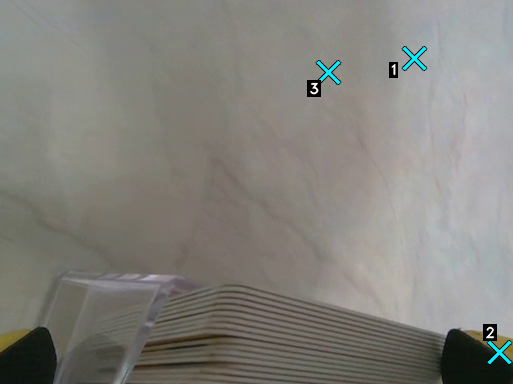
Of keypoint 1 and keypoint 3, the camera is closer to keypoint 3.
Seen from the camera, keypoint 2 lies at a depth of 7.5 cm.
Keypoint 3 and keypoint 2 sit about 11.6 cm from each other.
